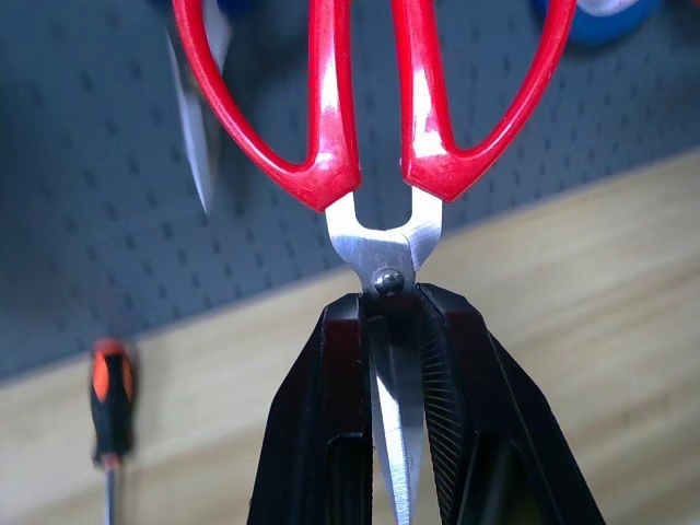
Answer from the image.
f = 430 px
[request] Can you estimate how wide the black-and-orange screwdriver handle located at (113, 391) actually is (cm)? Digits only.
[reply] 2.4
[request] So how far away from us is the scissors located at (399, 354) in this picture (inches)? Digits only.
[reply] 3.9
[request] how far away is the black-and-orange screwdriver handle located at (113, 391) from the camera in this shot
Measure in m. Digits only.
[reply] 0.271
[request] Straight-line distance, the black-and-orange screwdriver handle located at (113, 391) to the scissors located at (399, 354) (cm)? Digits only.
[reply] 24.3
